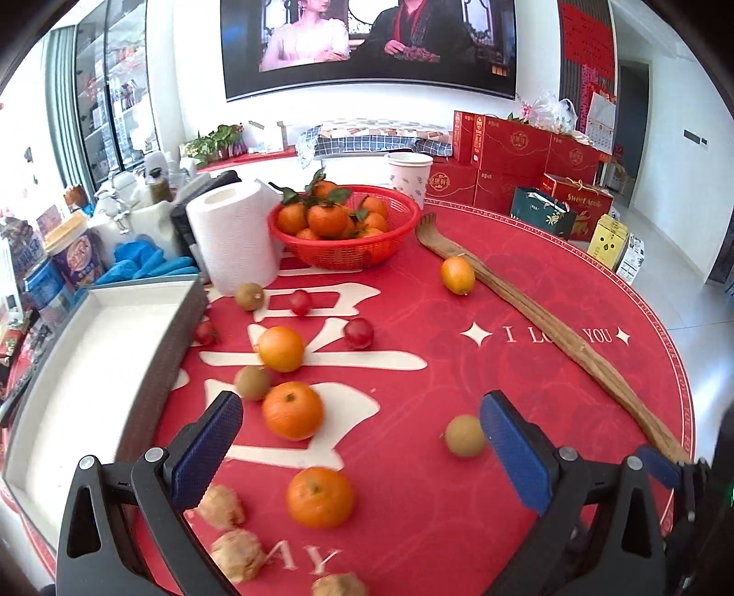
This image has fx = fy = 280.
Operator: Claim one: the long wooden back scratcher sits left of the small round red fruit at x=358, y=332. Claim two: the long wooden back scratcher sits right of the small round red fruit at x=358, y=332. Which claim is false, the second claim or the first claim?
Robot: The first claim.
Operator: Which way should the long wooden back scratcher slide to get closer to the centre of the photo, right or left?
Robot: Left.
